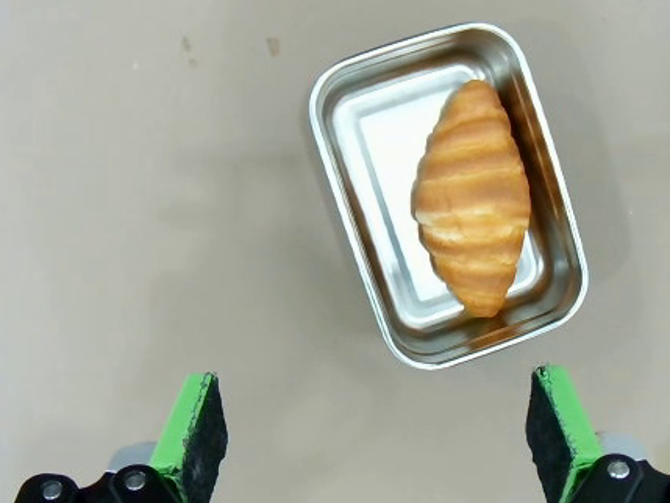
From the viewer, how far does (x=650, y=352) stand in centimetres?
37.5

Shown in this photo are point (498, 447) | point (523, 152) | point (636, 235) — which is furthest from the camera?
point (498, 447)

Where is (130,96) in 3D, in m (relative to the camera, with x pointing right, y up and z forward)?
(-0.138, 0.103, 0.354)

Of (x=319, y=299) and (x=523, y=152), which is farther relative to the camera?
(x=319, y=299)

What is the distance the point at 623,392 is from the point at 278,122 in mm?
318

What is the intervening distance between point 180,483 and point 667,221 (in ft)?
1.249

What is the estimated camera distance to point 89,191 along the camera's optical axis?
36.4 centimetres

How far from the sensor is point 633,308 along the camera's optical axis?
1.215 feet

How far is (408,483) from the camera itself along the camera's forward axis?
0.393m

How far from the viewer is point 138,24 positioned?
34.7 centimetres

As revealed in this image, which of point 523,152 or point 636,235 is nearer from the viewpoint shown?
point 523,152

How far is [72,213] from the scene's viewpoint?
0.367 meters

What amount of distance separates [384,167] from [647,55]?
8.21 inches

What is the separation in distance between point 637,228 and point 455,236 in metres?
0.149

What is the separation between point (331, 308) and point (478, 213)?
11.8 centimetres

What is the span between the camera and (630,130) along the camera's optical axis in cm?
35.2

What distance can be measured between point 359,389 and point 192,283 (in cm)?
13.4

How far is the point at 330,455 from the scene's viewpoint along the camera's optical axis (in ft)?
1.280

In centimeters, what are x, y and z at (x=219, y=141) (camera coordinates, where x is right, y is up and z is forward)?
(-7.5, 7.1, 35.8)

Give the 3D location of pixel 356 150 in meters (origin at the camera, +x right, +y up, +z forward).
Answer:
(0.014, 0.064, 0.357)

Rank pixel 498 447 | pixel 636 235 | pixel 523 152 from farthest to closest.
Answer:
1. pixel 498 447
2. pixel 636 235
3. pixel 523 152

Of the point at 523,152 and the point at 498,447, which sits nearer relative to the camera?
the point at 523,152

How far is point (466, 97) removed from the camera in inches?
12.91
